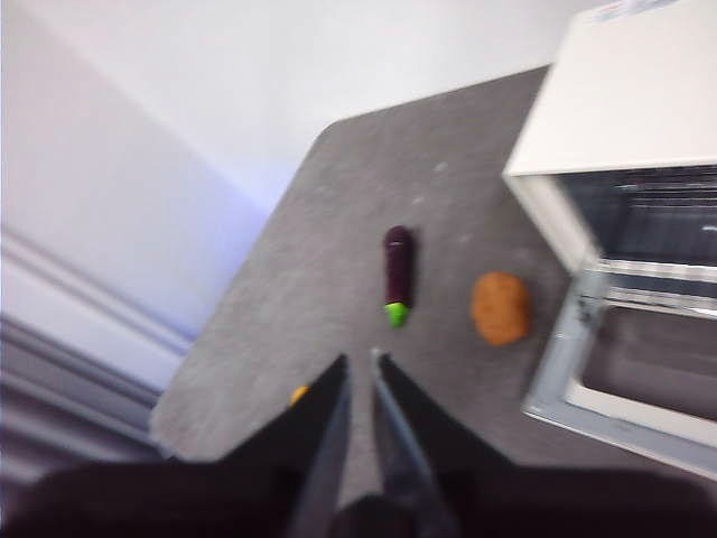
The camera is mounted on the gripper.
pixel <279, 95> vs pixel <78, 141> farther:
pixel <78, 141>
farther item, pixel <255, 367> vs pixel <63, 158>:
pixel <63, 158>
farther from viewpoint pixel <231, 21> vs pixel <514, 237>:
pixel <231, 21>
